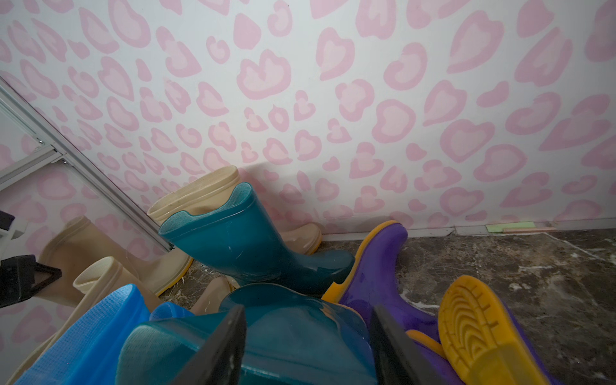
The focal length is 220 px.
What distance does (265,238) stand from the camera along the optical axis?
0.349 m

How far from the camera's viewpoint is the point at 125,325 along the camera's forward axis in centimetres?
17.4

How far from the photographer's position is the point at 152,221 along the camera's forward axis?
736 mm

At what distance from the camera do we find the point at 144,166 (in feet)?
1.871

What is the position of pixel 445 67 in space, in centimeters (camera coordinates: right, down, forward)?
(19.7, -16.5, 30.3)

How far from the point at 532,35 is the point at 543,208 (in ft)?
0.987

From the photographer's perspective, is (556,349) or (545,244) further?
(545,244)

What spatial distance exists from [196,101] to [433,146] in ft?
1.477

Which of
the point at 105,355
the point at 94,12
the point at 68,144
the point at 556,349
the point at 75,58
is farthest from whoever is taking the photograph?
the point at 68,144

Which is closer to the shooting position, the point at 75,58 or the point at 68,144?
the point at 75,58

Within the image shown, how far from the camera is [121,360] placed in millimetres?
130

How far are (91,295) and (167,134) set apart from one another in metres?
0.326

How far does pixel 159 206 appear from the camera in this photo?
38.3 centimetres

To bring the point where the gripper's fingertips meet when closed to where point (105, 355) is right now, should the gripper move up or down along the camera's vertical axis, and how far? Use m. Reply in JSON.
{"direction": "down", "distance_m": 0.055}

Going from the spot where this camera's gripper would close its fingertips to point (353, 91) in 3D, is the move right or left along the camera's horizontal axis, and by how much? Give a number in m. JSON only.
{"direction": "right", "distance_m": 0.077}

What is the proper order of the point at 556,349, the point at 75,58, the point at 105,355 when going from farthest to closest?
the point at 75,58, the point at 556,349, the point at 105,355

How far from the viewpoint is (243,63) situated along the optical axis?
36.0cm

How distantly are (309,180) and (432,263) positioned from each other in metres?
0.291

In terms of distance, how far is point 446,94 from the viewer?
0.323 m

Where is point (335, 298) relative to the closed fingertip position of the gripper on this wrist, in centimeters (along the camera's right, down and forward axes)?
(5.0, 11.6, 27.1)

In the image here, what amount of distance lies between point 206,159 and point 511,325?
564mm

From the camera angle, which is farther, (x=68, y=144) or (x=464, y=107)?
(x=68, y=144)

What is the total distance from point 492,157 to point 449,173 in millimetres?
65

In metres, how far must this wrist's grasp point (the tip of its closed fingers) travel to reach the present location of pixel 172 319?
0.107

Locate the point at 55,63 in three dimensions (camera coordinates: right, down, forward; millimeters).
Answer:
(-503, -244, 432)

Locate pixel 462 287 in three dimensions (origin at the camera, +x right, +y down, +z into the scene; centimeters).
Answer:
(20.4, 11.4, 27.9)

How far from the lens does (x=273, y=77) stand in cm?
36.3
